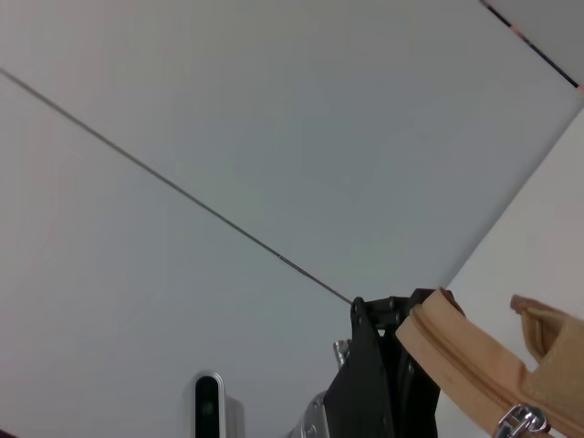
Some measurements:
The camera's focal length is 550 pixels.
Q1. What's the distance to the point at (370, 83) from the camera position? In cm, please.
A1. About 68.6 cm from the camera.

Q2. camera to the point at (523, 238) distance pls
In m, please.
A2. It's 0.658 m away.

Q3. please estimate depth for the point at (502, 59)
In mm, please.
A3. Maybe 702 mm.

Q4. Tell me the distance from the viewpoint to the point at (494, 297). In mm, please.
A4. Roughly 643 mm.

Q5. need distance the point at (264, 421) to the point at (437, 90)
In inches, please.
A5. Estimated: 19.4 in.

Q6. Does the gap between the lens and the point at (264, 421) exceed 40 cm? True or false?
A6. True

